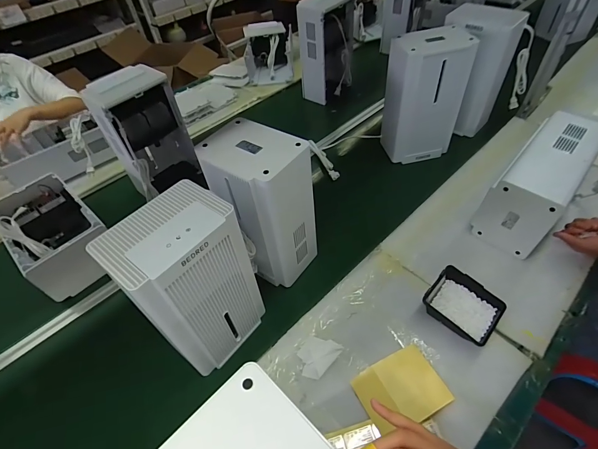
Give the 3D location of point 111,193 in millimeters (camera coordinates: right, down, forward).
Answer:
(-658, -109, 1152)

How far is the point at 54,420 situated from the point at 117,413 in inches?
4.88

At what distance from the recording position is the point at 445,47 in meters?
0.843

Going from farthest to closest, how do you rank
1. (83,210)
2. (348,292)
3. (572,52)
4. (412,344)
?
1. (572,52)
2. (83,210)
3. (348,292)
4. (412,344)

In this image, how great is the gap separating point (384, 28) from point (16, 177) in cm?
160.3

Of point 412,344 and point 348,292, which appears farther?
point 348,292

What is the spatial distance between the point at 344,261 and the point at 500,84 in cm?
81.8

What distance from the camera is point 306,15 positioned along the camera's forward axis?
116.9 cm

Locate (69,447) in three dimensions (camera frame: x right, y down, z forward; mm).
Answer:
(-497, 484, 710)

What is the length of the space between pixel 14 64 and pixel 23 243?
794 mm

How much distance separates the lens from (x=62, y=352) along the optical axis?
77.8 centimetres

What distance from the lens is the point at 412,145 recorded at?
3.333 ft

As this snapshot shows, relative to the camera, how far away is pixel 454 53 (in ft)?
2.752

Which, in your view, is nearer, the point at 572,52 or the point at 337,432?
the point at 337,432

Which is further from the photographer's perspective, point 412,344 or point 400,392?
point 412,344

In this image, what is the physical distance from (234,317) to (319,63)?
1.003m

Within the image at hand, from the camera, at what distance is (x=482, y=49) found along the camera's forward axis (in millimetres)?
996

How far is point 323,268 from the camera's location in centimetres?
86.1

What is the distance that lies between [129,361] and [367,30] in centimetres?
184.6

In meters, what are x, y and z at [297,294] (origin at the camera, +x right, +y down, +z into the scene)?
(-0.005, 0.176, 0.825)

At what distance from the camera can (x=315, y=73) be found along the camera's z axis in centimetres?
127.7

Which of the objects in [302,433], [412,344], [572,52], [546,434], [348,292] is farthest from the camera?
[572,52]

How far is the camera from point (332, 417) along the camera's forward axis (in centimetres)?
61.9
